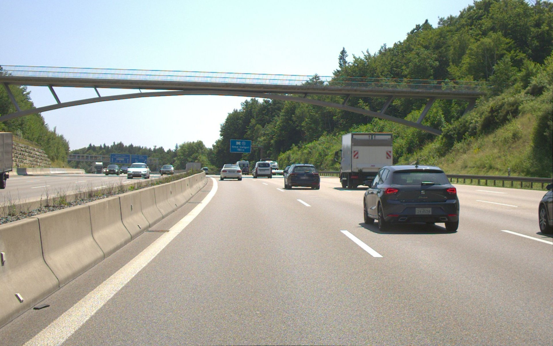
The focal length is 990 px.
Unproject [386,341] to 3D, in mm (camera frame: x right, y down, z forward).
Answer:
(931, 1428, 8244)

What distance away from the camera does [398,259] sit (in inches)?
602

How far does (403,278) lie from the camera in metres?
12.9

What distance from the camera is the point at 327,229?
21821 millimetres

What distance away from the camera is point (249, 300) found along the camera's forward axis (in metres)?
10.7

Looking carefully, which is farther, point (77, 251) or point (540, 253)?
point (540, 253)

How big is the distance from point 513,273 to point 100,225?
625 cm

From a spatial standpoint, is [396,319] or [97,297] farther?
[97,297]

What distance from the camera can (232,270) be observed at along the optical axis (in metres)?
13.6

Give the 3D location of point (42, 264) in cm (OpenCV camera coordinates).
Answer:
(-258, 105, 1099)

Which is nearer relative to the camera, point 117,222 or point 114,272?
point 114,272

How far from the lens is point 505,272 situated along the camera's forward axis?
1357 centimetres

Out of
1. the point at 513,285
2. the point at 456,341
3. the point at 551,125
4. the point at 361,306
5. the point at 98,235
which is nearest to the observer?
the point at 456,341

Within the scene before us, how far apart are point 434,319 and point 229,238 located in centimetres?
1010

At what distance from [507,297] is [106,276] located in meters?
5.17

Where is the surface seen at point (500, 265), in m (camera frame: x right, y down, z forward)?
(3.31, 1.39, 14.48)

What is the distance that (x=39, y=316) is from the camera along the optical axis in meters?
9.49

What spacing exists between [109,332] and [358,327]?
2.26m

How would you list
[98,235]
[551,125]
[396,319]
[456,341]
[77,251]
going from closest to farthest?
[456,341] < [396,319] < [77,251] < [98,235] < [551,125]

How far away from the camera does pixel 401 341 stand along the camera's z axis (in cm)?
835

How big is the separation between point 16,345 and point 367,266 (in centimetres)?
717

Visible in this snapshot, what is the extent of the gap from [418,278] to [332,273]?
1.17m

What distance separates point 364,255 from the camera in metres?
15.9
